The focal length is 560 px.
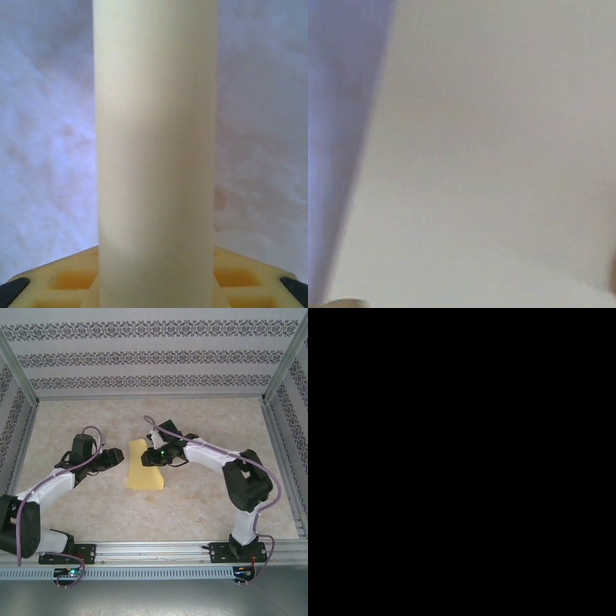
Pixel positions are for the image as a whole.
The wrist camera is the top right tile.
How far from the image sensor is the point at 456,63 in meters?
0.162

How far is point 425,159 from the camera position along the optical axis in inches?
6.46

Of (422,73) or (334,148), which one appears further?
(334,148)

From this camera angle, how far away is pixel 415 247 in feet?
0.546

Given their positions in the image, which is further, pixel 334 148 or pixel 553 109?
pixel 334 148

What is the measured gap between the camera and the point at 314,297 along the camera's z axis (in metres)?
0.196

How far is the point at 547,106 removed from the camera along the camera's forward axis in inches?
6.51

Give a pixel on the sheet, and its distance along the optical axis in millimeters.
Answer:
[542,138], 166 millimeters

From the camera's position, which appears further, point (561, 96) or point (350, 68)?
point (350, 68)

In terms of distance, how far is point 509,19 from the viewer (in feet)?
0.534

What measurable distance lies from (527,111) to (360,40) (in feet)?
0.273

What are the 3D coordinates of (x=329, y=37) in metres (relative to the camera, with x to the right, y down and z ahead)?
(-0.049, -0.043, 0.206)

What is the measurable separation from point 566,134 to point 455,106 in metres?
0.035

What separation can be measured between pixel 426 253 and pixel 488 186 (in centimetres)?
2.7

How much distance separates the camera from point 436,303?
16.8 cm

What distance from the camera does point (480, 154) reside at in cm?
16.5

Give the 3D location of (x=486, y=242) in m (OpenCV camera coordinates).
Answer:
(0.007, 0.026, 0.167)
